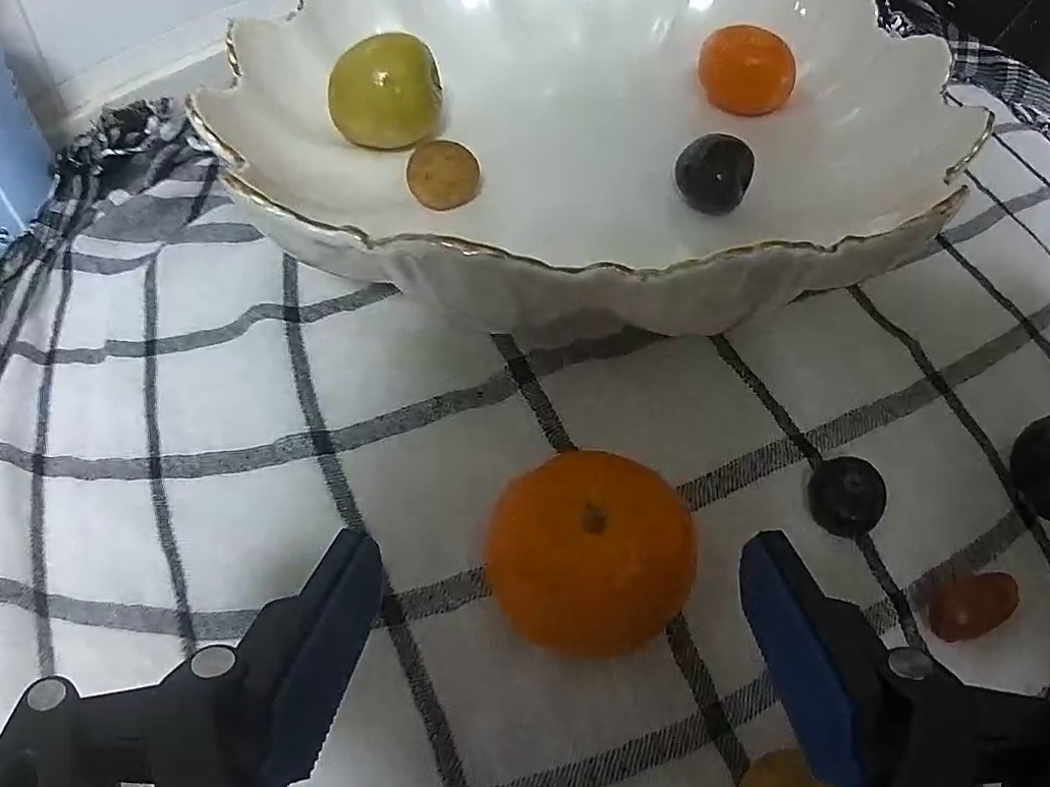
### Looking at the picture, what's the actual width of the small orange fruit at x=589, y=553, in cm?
I'd say 4.5 cm.

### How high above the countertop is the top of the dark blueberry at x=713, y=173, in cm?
It reaches 3.1 cm.

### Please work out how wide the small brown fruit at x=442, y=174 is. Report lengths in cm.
Just about 2.6 cm.

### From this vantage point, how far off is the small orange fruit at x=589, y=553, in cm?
Roughly 12.1 cm.

